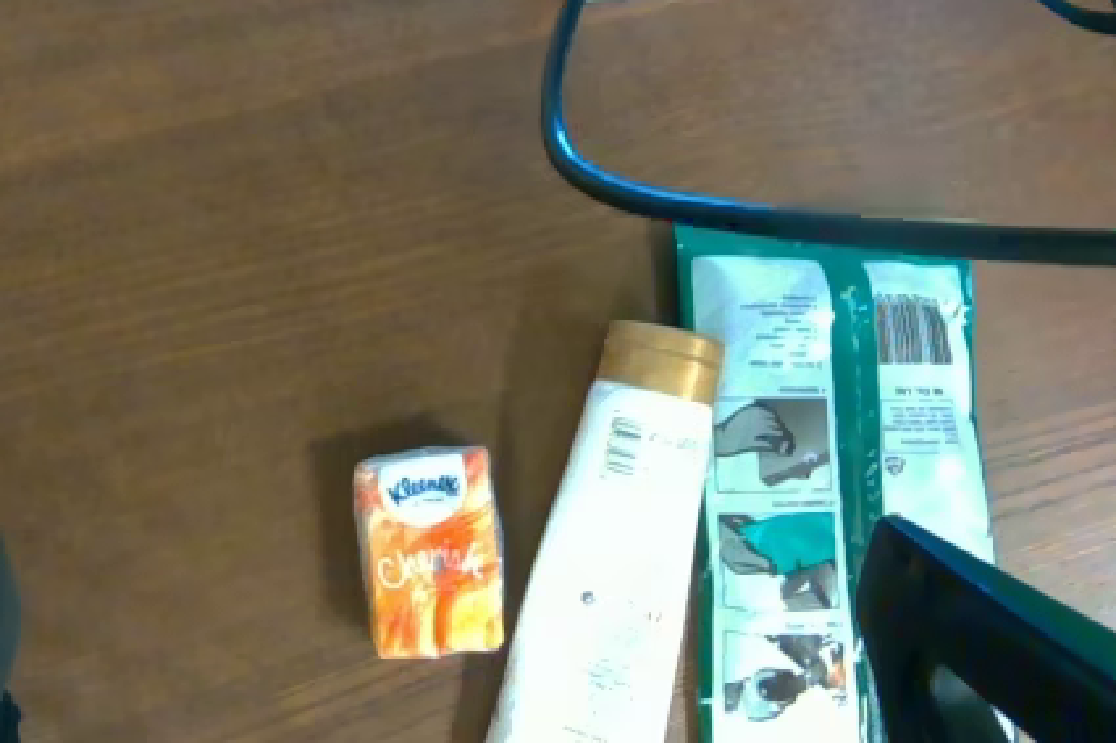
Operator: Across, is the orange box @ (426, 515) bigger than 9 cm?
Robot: no
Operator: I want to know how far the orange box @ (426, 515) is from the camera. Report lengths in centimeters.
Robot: 33.6
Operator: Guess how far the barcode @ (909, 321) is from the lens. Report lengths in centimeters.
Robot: 37.7
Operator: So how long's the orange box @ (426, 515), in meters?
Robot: 0.078
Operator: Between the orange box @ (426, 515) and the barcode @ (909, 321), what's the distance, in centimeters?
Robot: 23.0
